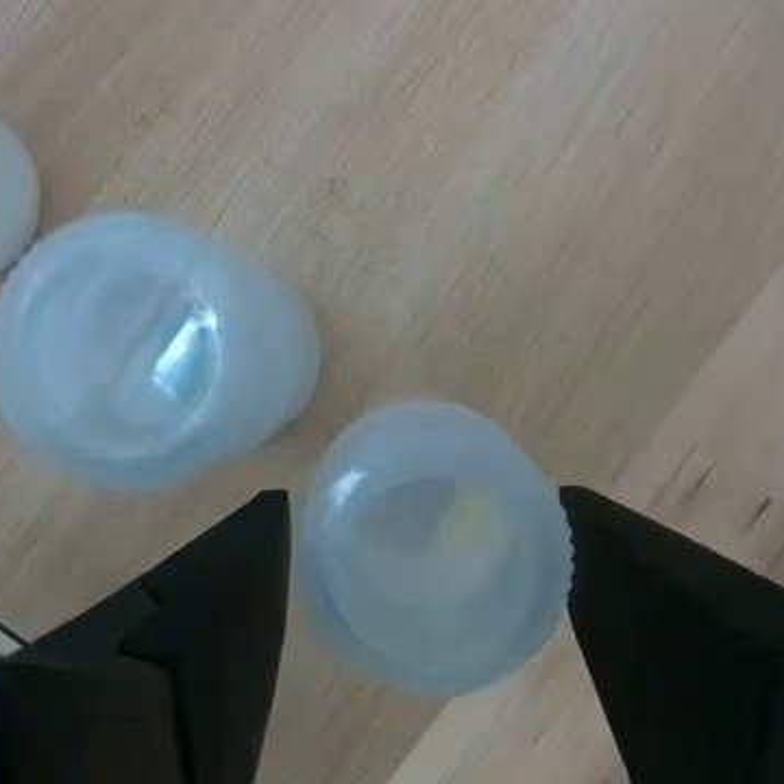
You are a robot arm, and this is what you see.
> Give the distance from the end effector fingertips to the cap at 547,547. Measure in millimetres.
My estimate: 20 mm.
